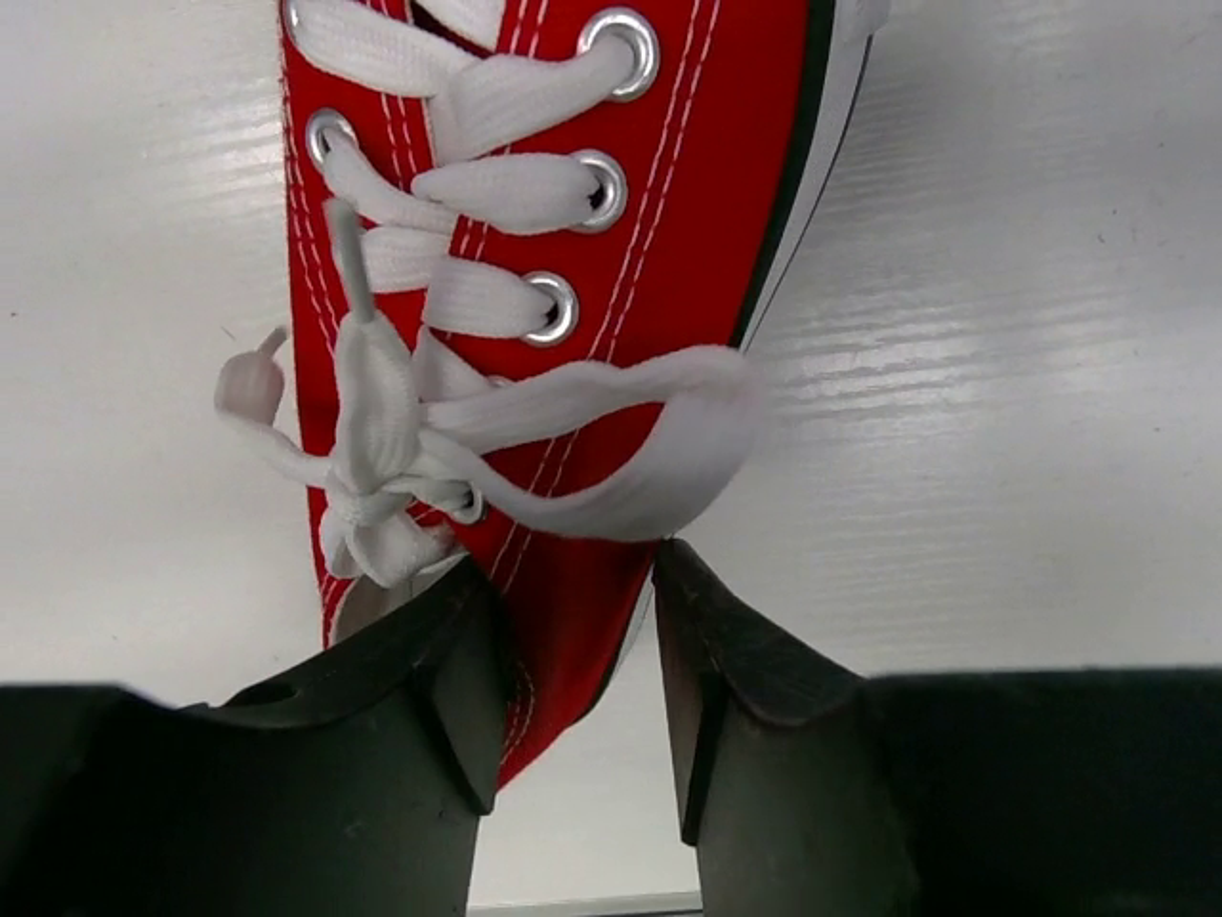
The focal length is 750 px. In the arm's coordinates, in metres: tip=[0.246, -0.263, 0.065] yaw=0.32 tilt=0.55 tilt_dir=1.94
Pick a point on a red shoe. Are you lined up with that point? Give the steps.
Red shoe: pixel (583, 220)
Going straight down, the gripper lands at: (587, 550)
Gap right in the image ~ 0.003 m
Gap up in the image ~ 0.063 m
Image right, in the arm's axes = (cos(yaw), sin(yaw)) = (cos(0.32), sin(0.32)) = (0.949, 0.315)
Image up, in the arm's axes = (-sin(yaw), cos(yaw)) = (-0.315, 0.949)
Move = gap right * image right + gap up * image up = 0.003 * (0.949, 0.315) + 0.063 * (-0.315, 0.949) = (-0.017, 0.061) m
New position = tip + move = (0.246, -0.263) + (-0.017, 0.061) = (0.229, -0.202) m
Length of the move = sqrt((-0.017)**2 + 0.061**2) = 0.063 m
Lined up (within 0.02 m)? 0.063 >= 0.02, so no
